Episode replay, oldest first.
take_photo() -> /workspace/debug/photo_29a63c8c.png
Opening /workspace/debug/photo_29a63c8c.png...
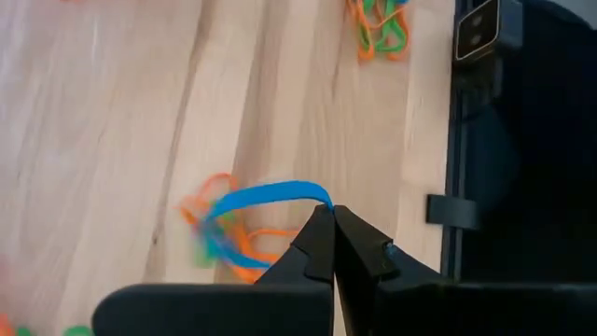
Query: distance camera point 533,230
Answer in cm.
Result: Approximately 29.0 centimetres
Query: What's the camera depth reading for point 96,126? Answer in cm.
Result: Approximately 21.3 centimetres
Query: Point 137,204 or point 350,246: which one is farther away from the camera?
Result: Point 137,204
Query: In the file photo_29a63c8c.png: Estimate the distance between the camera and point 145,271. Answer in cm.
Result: Approximately 20.7 centimetres
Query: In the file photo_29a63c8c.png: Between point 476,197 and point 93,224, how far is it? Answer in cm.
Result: Approximately 31.2 centimetres
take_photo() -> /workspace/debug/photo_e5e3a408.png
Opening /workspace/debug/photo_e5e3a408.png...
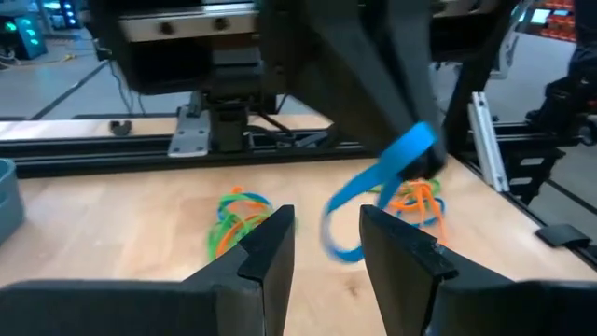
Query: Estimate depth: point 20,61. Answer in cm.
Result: Approximately 347.6 centimetres
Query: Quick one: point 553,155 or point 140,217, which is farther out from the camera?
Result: Point 553,155
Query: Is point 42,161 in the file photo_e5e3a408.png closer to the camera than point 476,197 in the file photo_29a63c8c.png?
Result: No
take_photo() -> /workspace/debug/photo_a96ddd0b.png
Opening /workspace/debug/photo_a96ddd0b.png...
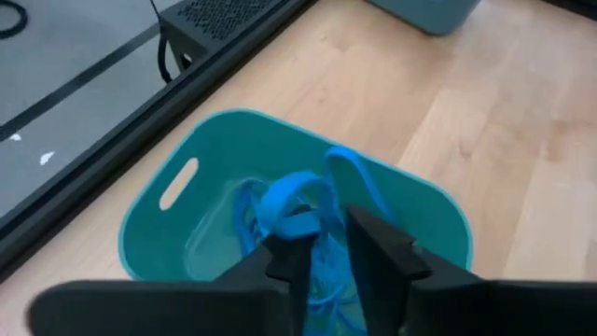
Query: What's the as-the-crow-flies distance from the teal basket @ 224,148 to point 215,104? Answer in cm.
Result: Approximately 7.7 centimetres
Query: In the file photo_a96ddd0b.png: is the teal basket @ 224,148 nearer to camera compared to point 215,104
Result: Yes
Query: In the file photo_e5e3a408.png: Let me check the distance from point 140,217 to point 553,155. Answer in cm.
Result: Approximately 67.9 centimetres
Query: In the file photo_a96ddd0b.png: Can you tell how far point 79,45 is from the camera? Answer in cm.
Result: Approximately 148.3 centimetres
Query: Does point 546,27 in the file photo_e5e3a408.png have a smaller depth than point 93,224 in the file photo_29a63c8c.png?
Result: No
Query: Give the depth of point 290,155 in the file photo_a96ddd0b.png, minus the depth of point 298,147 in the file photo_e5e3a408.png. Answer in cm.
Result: -26.2 centimetres
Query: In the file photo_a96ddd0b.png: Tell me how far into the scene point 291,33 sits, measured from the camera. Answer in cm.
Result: Approximately 29.8 centimetres
